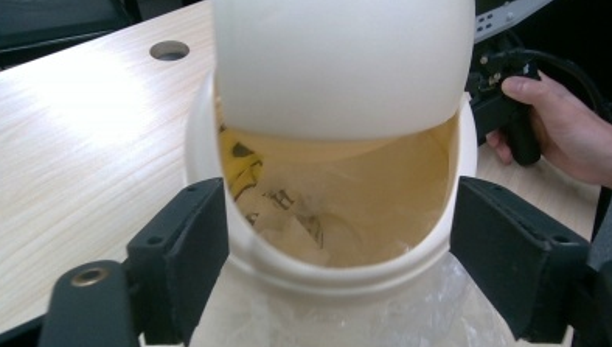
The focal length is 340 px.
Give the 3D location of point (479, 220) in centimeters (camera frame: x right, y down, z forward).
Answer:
(4.5, 1.2, 8.7)

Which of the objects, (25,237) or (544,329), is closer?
(544,329)

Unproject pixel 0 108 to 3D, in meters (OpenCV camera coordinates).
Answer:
(-0.311, -0.066, 0.340)

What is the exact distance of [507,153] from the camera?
1.185ft

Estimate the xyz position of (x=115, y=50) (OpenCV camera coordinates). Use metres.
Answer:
(-0.241, -0.155, 0.424)

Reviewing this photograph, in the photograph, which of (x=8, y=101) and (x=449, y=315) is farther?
(x=8, y=101)

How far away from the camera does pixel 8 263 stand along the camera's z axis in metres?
0.24

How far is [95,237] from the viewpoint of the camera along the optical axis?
0.868 feet

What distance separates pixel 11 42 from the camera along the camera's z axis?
76.1 centimetres

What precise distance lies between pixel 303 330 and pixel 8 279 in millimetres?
213

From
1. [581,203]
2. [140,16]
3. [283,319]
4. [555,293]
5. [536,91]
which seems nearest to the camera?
[555,293]

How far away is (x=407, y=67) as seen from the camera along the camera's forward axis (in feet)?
0.43

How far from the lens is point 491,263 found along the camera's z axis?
8.2 cm

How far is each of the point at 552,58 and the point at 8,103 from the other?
52.0cm

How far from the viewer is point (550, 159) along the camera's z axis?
13.72 inches

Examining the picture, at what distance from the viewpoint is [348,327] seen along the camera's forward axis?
235 millimetres

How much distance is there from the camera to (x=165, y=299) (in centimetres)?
6.7

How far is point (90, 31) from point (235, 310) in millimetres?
892

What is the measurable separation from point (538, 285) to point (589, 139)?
30.8 centimetres

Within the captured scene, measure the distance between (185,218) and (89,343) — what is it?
32 mm

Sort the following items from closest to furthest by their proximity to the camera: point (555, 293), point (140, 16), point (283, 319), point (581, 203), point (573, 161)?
point (555, 293) → point (283, 319) → point (573, 161) → point (581, 203) → point (140, 16)

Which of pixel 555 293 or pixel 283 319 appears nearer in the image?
pixel 555 293

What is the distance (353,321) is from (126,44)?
428mm
